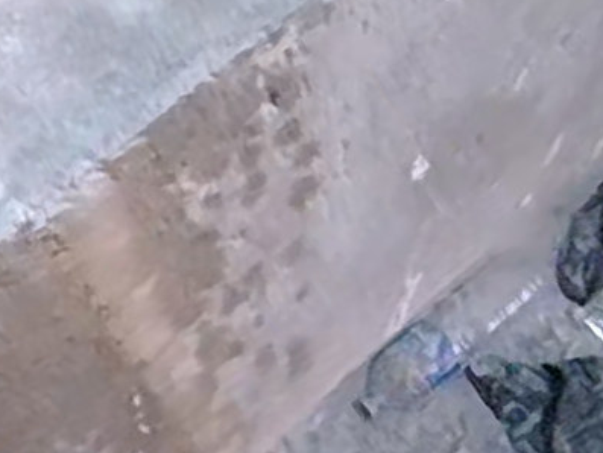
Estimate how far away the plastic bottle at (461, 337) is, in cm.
139.7
